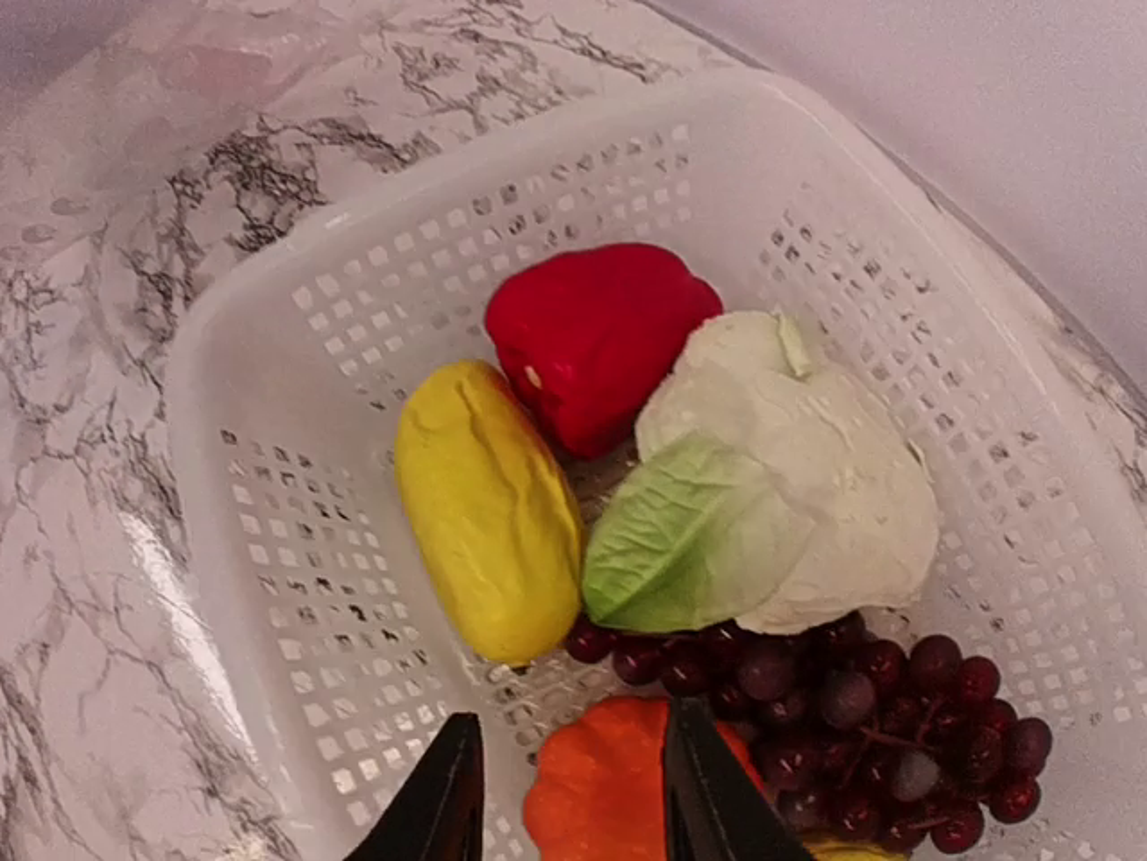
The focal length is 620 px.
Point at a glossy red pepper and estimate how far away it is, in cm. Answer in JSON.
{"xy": [586, 327], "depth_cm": 20.9}
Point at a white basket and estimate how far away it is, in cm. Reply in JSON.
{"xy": [730, 169], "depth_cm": 23.5}
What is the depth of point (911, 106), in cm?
30.5
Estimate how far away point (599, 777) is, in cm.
16.7
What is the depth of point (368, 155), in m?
0.35
